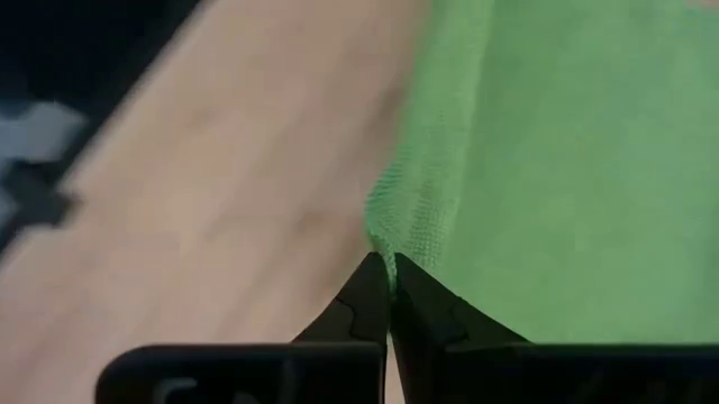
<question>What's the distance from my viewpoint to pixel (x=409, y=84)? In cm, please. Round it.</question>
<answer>25 cm</answer>
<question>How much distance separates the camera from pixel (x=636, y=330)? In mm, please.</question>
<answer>226 mm</answer>
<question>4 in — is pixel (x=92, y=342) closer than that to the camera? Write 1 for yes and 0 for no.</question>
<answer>0</answer>
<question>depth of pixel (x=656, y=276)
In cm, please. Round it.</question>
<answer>23 cm</answer>
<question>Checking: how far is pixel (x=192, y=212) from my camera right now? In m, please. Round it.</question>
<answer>0.25 m</answer>
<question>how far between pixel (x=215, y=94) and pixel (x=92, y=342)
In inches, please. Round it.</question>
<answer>7 in</answer>
